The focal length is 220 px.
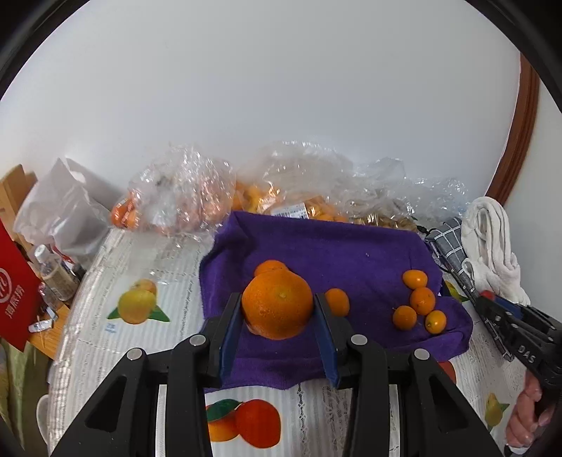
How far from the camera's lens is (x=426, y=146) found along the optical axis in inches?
13.76

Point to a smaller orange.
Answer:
(270, 268)

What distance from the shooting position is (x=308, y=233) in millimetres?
323

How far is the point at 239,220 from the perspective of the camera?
0.302m

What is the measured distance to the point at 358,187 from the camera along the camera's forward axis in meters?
0.345

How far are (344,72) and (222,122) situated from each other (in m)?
0.228

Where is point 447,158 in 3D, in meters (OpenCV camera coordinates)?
(0.400, -0.201, 0.362)

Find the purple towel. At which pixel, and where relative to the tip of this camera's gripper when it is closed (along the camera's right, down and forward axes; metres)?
(351,253), offset (0.115, -0.020, 0.195)

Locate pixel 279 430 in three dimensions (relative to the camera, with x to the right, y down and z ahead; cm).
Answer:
(0.2, 17.3, 14.6)

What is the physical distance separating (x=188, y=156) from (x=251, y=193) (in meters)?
0.115

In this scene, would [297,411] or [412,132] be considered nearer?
[297,411]

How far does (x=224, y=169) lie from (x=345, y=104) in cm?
23.8

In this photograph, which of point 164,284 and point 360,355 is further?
point 164,284

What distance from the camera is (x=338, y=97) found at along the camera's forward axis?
29.8cm

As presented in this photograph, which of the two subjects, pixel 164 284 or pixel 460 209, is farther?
pixel 460 209

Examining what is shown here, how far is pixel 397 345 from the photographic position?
21.5 centimetres

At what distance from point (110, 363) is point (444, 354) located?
1.335ft

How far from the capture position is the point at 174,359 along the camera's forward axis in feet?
0.200

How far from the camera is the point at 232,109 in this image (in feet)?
1.017
